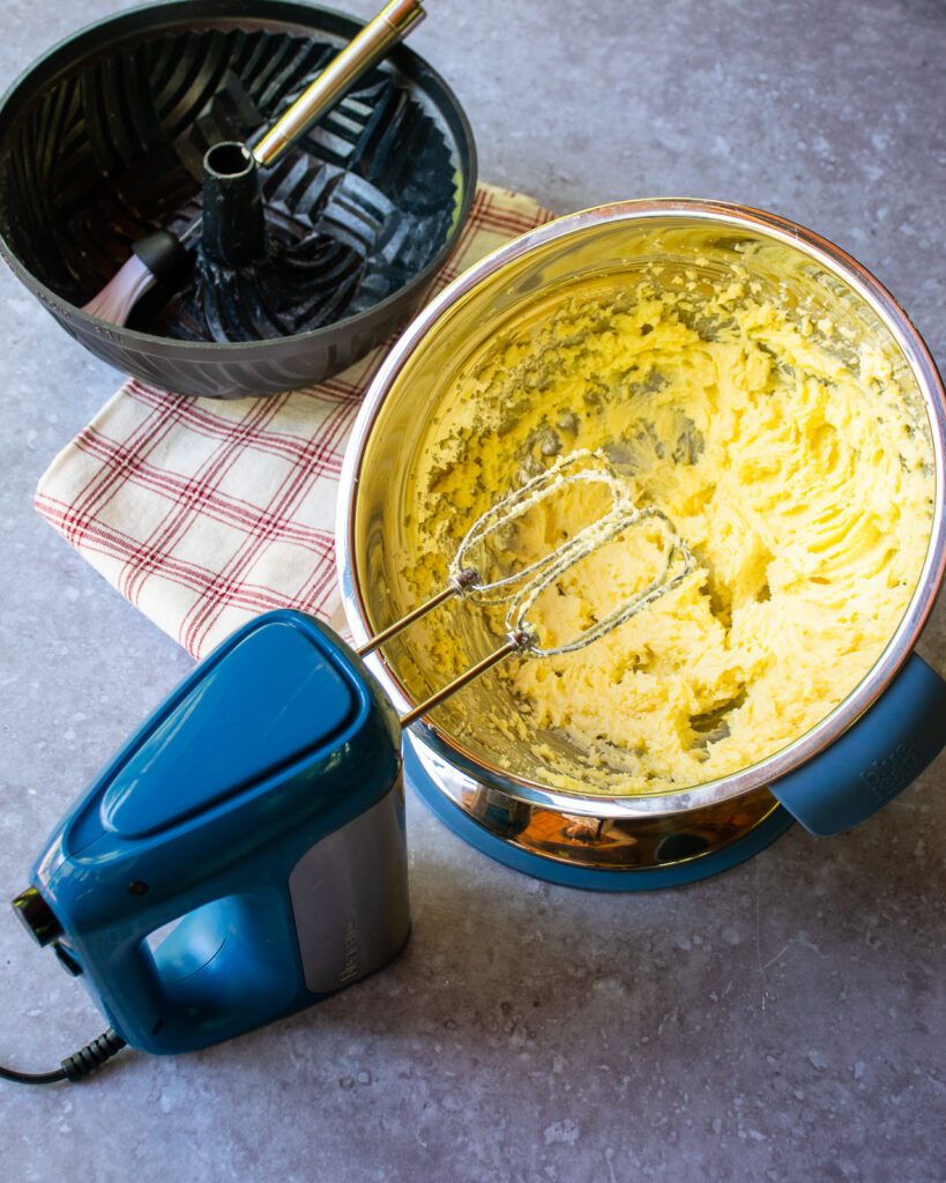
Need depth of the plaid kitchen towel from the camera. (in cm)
82.9 cm
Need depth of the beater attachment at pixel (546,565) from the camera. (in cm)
77.5 cm
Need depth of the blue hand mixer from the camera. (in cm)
60.1 cm
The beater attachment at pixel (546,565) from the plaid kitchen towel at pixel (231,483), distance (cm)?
16.2 cm
